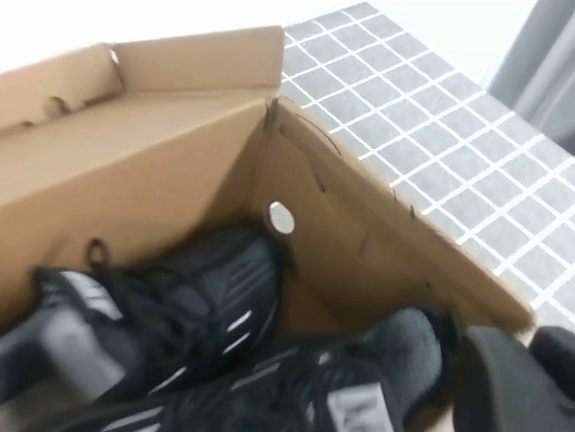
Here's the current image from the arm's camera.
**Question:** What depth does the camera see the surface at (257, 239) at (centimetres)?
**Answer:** about 40.7 cm

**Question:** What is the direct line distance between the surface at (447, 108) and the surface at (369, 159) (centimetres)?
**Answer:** about 13.4 cm

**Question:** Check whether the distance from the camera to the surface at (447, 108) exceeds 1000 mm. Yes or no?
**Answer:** no

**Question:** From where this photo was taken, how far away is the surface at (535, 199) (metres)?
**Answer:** about 0.609 m

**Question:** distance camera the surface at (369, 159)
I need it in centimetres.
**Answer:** about 59.8 cm

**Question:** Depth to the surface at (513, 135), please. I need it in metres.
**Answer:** about 0.671 m

